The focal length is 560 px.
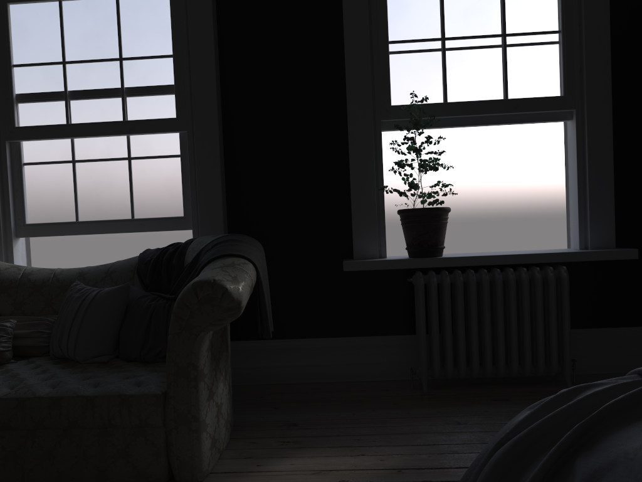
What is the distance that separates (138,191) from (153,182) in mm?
135

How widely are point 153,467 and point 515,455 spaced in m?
1.70

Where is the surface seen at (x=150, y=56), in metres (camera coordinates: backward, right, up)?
(-4.06, -1.24, 1.43)

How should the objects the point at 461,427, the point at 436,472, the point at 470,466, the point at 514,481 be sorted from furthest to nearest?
the point at 461,427 > the point at 436,472 > the point at 470,466 > the point at 514,481

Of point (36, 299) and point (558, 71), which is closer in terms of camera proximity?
point (36, 299)

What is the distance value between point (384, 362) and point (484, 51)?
2.36 metres

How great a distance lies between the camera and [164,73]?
13.4ft

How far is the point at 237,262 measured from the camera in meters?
2.77

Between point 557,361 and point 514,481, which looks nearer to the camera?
point 514,481

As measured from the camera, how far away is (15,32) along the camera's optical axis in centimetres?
411

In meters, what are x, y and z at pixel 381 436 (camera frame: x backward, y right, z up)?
(-3.02, 0.33, -1.00)

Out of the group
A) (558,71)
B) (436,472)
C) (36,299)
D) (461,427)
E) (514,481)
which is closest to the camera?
(514,481)

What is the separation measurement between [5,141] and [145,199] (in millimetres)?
1113

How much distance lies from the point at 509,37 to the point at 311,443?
3.05 m

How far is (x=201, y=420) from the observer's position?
8.37ft

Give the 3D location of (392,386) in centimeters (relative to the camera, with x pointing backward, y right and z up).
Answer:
(-398, 51, -96)

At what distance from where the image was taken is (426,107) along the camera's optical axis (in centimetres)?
396

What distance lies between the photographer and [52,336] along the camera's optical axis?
3295 millimetres

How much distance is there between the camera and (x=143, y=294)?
10.8 feet

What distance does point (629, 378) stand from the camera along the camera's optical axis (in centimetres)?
173

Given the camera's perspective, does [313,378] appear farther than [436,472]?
Yes

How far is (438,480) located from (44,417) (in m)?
1.82

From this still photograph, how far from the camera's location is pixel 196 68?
4.00m
